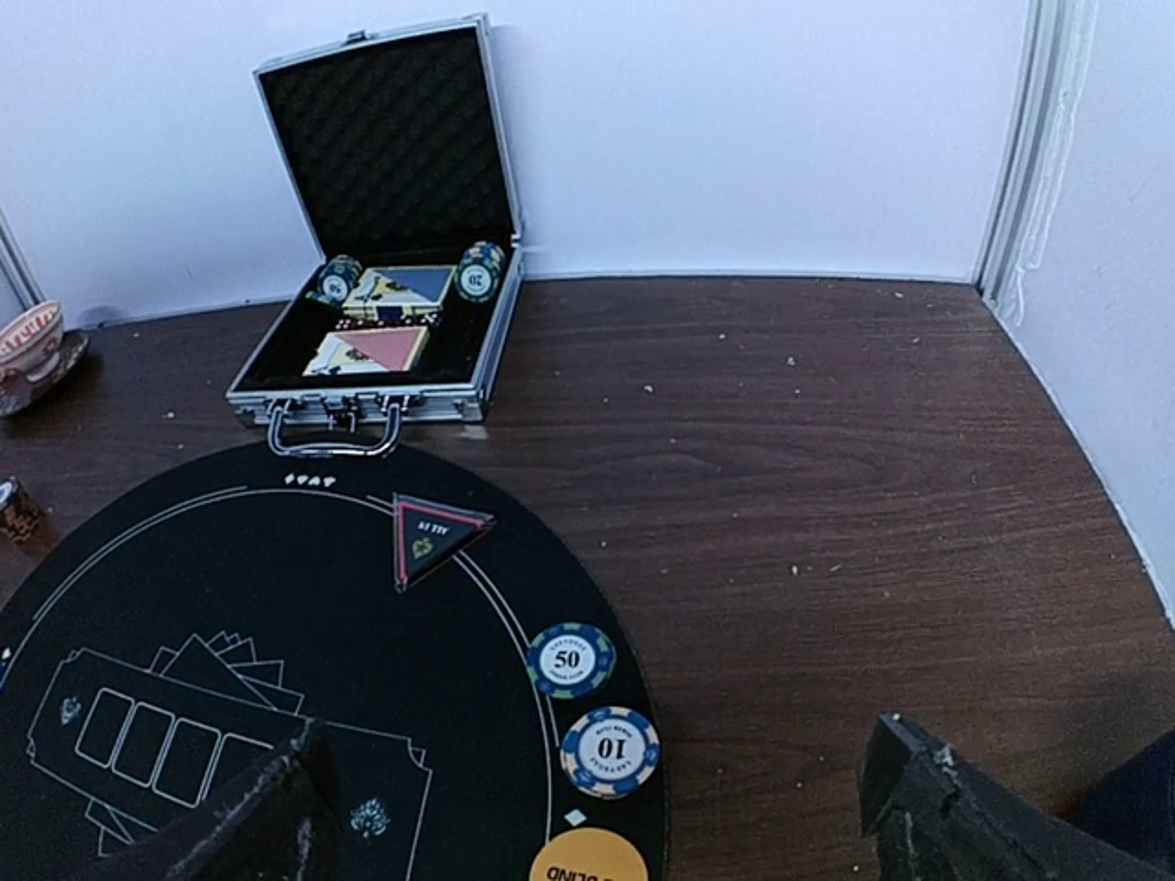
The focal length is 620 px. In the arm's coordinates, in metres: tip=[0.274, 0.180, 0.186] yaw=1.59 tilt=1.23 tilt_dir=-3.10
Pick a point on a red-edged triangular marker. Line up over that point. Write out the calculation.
Red-edged triangular marker: at (434, 531)
Where the gripper would land: (639, 879)
Gap right in the image ≈ -0.110 m
Gap up in the image ≈ 0.188 m
Image right, in the arm's axes = (cos(yaw), sin(yaw)) = (cos(1.59), sin(1.59)) = (-0.019, 1.000)
Image up, in the arm's axes = (-sin(yaw), cos(yaw)) = (-1.000, -0.019)
Move = gap right · image right + gap up · image up = -0.110 · (-0.019, 1.000) + 0.188 · (-1.000, -0.019) = (-0.186, -0.114) m
New position = tip + move = (0.274, 0.180) + (-0.186, -0.114) = (0.088, 0.066) m
Distance to move = √((-0.186)² + (-0.114)²) = 0.218 m
Lined up before the move (within 0.02 m)? 0.218 ≥ 0.02, so no
